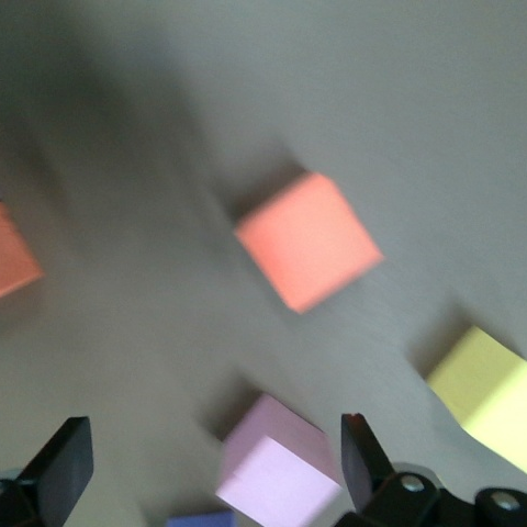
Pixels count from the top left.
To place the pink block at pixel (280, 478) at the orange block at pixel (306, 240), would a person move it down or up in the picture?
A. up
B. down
A. up
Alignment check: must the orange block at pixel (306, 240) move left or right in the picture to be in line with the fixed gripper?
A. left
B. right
A. left
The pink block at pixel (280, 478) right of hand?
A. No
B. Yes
B. Yes
